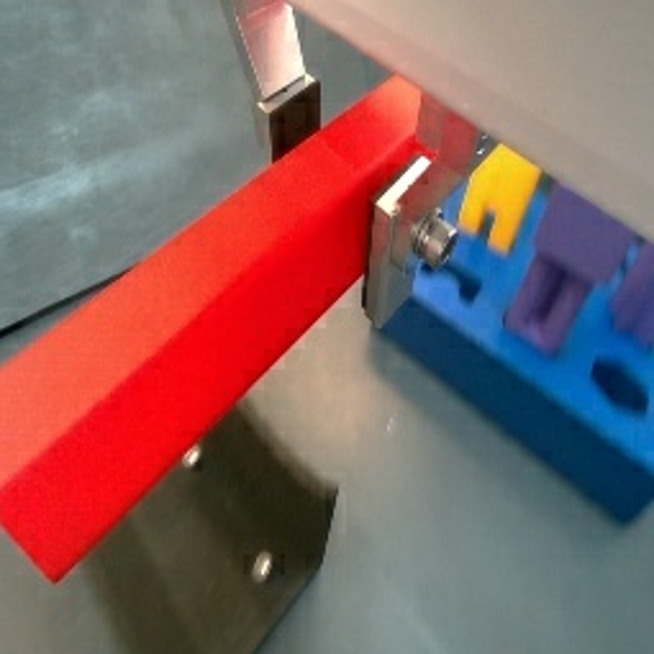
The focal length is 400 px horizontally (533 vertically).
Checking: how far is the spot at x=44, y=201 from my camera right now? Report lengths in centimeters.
It's about 33.8 cm away.
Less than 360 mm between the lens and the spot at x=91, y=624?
yep
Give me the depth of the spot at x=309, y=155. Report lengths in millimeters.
It's about 125 mm away.
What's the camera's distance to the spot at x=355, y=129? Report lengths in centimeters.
Its depth is about 13.1 cm.
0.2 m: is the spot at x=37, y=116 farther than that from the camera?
yep
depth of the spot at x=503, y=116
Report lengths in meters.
The depth is 0.070 m.
